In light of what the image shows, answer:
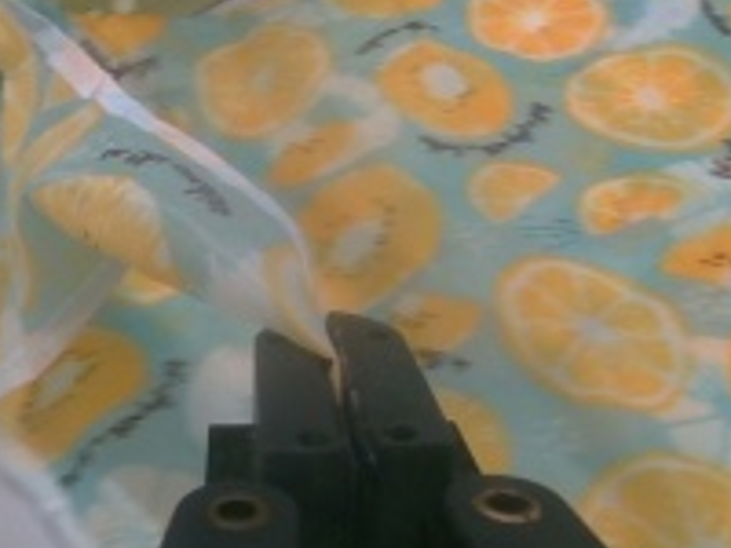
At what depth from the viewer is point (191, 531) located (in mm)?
65

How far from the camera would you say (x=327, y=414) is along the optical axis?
8.5 cm

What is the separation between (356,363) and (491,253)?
14.1cm

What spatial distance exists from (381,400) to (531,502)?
2.0 centimetres

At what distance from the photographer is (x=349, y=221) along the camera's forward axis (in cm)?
24.0

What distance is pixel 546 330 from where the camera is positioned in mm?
214

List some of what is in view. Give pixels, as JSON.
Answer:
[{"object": "bag", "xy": [27, 228]}]

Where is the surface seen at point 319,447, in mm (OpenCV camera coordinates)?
(-5, 17, 79)

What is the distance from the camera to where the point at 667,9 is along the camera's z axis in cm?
29.7

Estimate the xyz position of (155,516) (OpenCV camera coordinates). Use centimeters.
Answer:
(-5.0, 5.8, 18.0)

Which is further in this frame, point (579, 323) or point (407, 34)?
point (407, 34)

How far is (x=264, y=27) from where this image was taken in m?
0.300

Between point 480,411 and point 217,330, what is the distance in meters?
0.072

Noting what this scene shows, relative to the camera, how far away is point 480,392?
0.657 ft

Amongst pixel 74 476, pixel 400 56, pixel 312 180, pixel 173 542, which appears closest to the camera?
pixel 173 542

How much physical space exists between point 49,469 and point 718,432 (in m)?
0.160

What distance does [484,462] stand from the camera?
0.617 feet

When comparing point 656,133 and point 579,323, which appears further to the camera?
point 656,133
